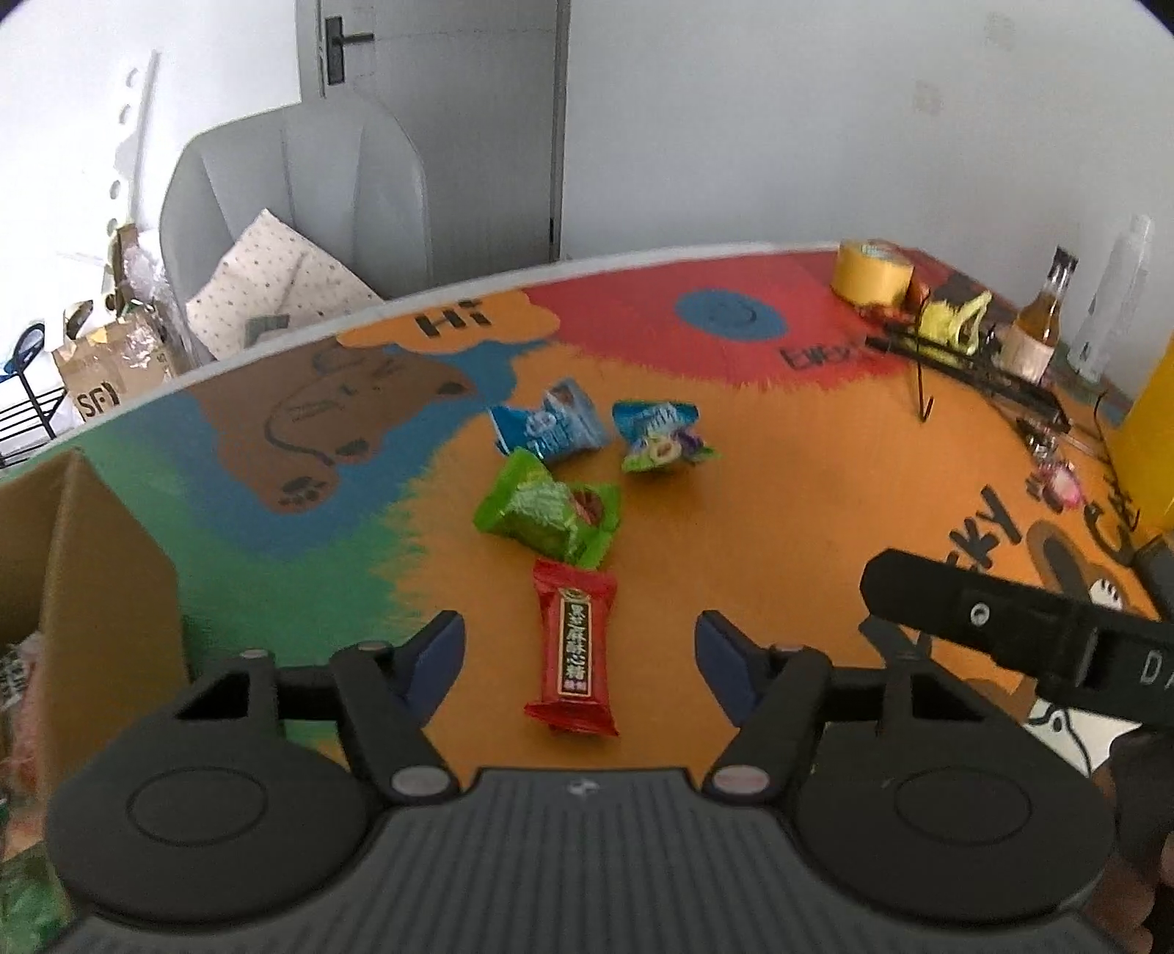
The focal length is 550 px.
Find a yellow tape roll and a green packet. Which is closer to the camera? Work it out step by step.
Yellow tape roll: at (874, 271), depth ≈ 43.2 cm
Green packet: at (545, 508), depth ≈ 22.9 cm
Comparison: 22.9 < 43.2
Closer to the camera: green packet
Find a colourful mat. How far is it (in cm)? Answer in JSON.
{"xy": [770, 515], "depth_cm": 26.4}
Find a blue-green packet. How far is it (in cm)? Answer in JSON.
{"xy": [660, 436], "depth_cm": 26.6}
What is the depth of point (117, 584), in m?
0.133
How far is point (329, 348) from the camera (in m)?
0.360
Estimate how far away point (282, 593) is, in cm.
21.8
